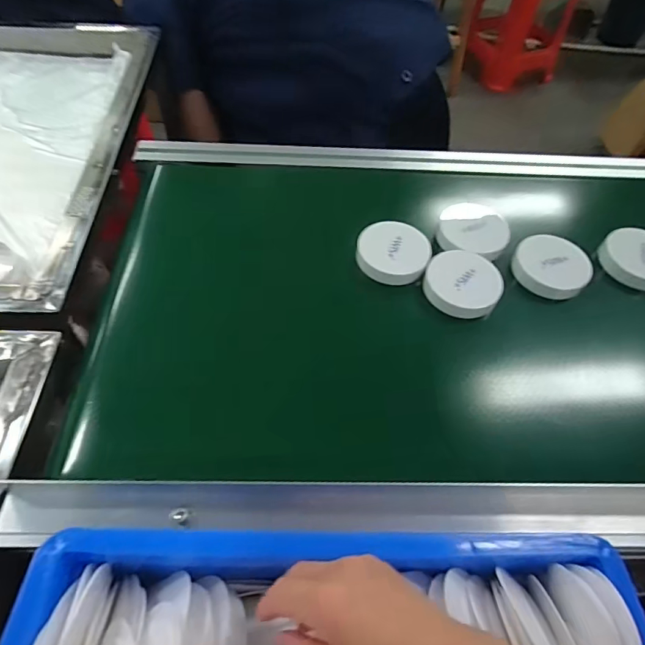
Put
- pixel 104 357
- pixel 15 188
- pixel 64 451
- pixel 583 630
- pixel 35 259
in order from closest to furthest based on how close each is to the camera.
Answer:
pixel 583 630 < pixel 64 451 < pixel 104 357 < pixel 35 259 < pixel 15 188

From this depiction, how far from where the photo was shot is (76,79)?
2.420 ft

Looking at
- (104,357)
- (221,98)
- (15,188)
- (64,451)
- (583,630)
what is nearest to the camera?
(583,630)

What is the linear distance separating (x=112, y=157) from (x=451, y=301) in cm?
45.4

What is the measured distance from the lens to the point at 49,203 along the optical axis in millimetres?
567

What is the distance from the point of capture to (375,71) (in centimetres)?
80.9

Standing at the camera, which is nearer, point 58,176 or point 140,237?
point 140,237

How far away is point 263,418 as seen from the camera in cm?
48.2

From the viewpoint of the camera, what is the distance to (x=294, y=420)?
479 mm

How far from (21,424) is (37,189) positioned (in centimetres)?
34.3

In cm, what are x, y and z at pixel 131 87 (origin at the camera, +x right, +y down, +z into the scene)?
(-27.9, -34.3, 66.1)

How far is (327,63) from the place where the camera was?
2.702 feet

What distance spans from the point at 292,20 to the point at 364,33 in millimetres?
129

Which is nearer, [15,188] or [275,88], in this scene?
[15,188]

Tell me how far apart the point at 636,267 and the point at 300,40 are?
2.178ft

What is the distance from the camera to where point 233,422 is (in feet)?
1.577

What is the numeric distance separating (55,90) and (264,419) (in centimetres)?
63.3

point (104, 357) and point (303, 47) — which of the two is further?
point (303, 47)

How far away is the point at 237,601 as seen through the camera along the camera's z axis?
0.322 metres

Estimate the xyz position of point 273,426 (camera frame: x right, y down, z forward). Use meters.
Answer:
(-0.051, 0.110, 0.479)

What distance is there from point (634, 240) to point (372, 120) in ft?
1.658

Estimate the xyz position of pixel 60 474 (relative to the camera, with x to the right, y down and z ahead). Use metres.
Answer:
(-0.216, 0.125, 0.372)

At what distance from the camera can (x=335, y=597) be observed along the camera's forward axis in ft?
0.799
